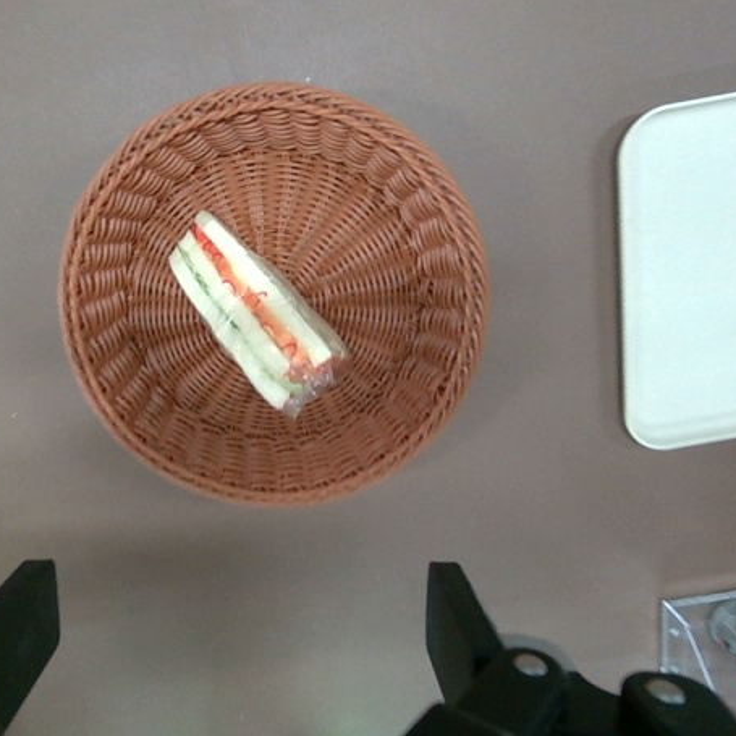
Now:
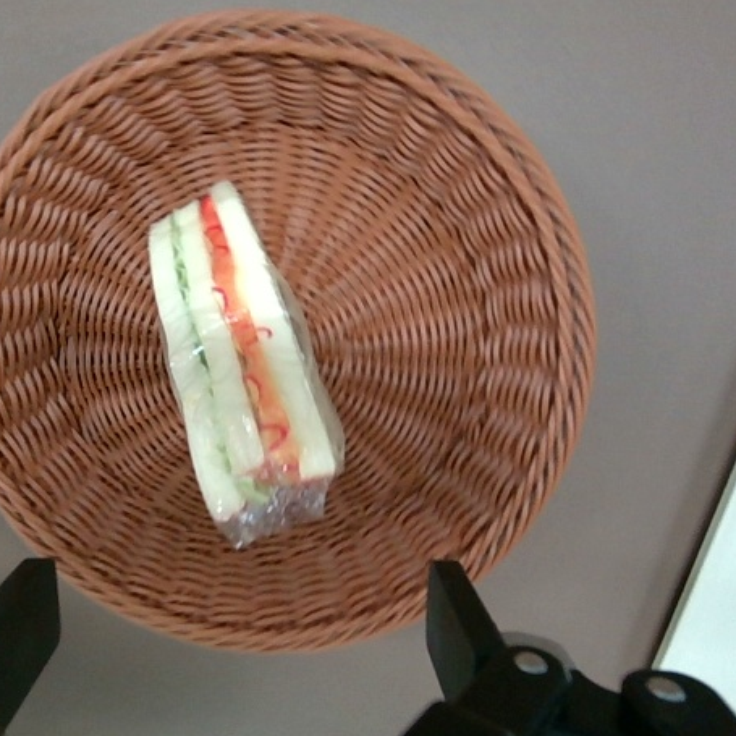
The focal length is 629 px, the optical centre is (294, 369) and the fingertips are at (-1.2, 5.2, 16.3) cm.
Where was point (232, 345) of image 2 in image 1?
[247, 309]
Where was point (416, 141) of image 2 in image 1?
[307, 134]
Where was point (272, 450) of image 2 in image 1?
[292, 358]
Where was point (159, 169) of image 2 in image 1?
[157, 219]
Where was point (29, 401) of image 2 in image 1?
[141, 398]
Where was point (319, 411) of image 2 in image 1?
[310, 325]
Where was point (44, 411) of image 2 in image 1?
[152, 401]
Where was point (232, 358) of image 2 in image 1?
[250, 317]
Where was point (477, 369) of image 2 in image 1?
[414, 258]
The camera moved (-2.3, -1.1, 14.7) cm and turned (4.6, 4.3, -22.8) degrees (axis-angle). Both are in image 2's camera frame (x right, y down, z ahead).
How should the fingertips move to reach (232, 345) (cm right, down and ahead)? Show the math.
In image 1: (247, 309)
Lens distortion: small
Without the rotation = (247, 309) rotated by (-4.6, -4.3, 22.8) degrees = (218, 335)
Disparity in x = 218 - 232 = -14 px
Pixels from centre = 218 - 294 = -76 px
Depth = (focal length · move right - pixels from centre · move ahead) / disparity = (629 · (-2.3) - (-76) · 14.7) / (-14) = (-1446.7 - (-1117.2)) / (-14) = -329.5 / (-14) = 23.5 cm
Right of the camera = (x - centre x) · depth / focal length = (232 - 294) · 23.5 / 629 = -2.3 cm
Down from the camera = (y - centre y) · depth / focal length = (345 - 369) · 23.5 / 629 = -0.9 cm
Offset = (right, down, depth) - fingertips = (-2.3, -0.9, 23.5) - (-1.2, 5.2, 16.3) = (-1.1, -6.1, 7.2) cm
Between the fingers? no
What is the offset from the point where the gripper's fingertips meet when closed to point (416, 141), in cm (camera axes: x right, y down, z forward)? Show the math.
In image 1: (307, 134)
Lens distortion: small
Without the rotation = (307, 134) rotated by (-4.6, -4.3, 22.8) degrees = (339, 203)
Disparity in x = 339 - 416 = -77 px
Pixels from centre = 339 - 294 = 45 px
Depth = (focal length · move right - pixels from centre · move ahead) / disparity = (629 · (-2.3) - 45 · 14.7) / (-77) = (-1446.7 - 661.5) / (-77) = -2108.2 / (-77) = 27.4 cm
Right of the camera = (x - centre x) · depth / focal length = (416 - 294) · 27.4 / 629 = 5.3 cm
Down from the camera = (y - centre y) · depth / focal length = (141 - 369) · 27.4 / 629 = -9.9 cm
Offset = (right, down, depth) - fingertips = (5.3, -9.9, 27.4) - (-1.2, 5.2, 16.3) = (6.5, -15.1, 11.1) cm
Between the fingers? no
